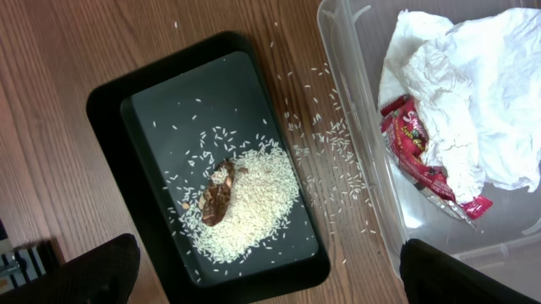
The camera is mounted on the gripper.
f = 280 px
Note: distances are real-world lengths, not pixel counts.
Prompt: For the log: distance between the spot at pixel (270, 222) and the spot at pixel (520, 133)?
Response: Around 262 millimetres.

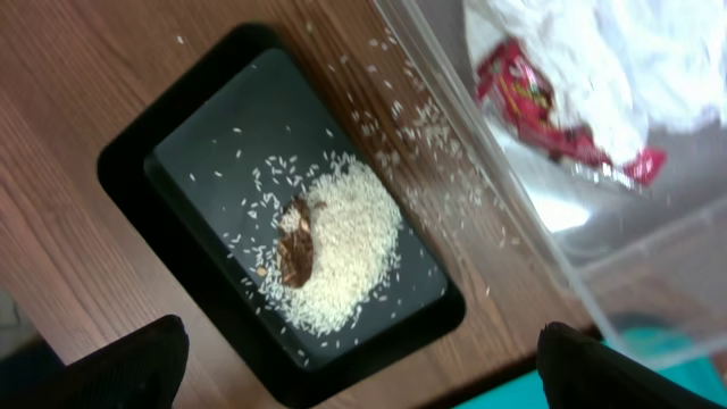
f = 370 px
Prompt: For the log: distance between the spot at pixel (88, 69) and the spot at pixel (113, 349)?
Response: Around 334 millimetres.

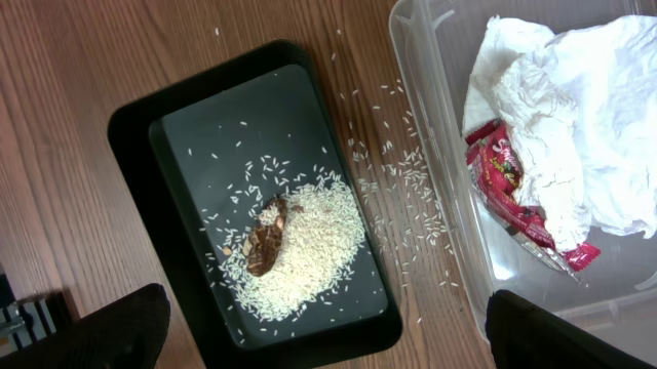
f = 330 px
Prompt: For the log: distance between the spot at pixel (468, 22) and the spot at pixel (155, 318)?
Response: Around 298 millimetres.

